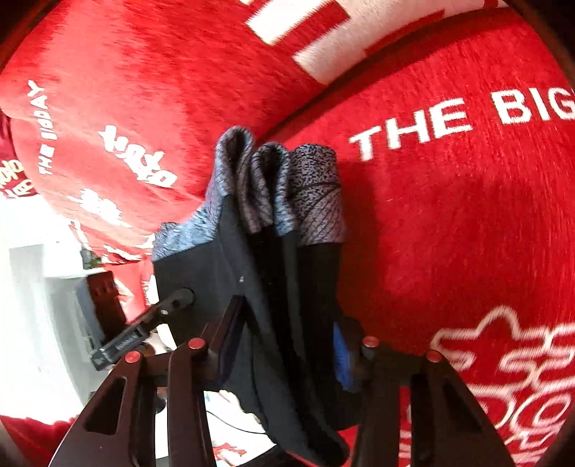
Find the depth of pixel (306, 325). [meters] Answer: Around 0.107 meters.
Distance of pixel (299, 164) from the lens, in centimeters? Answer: Around 11.6 centimeters.
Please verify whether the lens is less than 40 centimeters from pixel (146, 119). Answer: Yes.
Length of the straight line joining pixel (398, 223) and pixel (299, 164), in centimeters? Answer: Around 7.0 centimeters.
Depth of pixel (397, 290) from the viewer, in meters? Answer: Around 0.121 meters.
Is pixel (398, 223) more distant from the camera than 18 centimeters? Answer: No.
